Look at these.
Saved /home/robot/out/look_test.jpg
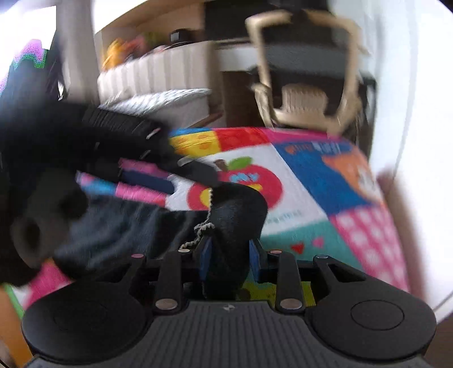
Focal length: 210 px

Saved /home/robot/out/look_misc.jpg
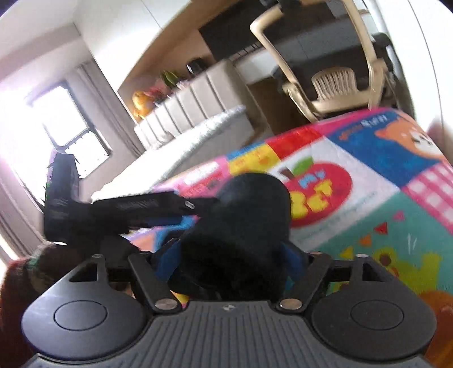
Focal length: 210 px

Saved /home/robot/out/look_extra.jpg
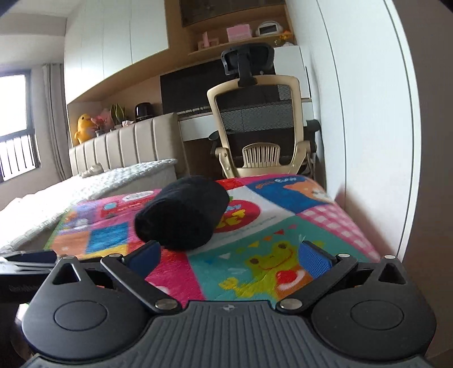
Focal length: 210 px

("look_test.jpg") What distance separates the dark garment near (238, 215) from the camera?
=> approx. 13.7 centimetres
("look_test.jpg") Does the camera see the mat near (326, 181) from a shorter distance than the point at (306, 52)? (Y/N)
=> Y
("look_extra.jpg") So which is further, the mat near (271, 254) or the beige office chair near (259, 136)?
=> the beige office chair
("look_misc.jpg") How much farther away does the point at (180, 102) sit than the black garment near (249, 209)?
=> approx. 139.9 centimetres
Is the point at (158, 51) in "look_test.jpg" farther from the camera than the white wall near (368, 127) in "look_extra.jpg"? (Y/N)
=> Y
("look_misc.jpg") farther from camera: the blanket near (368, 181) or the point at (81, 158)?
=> the point at (81, 158)
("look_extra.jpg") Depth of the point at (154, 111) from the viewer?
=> approx. 196.7 centimetres
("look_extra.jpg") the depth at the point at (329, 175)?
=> approx. 86.9 centimetres
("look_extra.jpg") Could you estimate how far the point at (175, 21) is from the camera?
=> approx. 130.4 centimetres
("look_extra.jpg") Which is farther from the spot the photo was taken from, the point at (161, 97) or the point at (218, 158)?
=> the point at (161, 97)
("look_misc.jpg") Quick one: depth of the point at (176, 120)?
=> approx. 167.3 centimetres
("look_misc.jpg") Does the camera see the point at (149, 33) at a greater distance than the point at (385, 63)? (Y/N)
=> Y
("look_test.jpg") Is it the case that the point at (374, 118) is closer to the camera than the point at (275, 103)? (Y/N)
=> Y
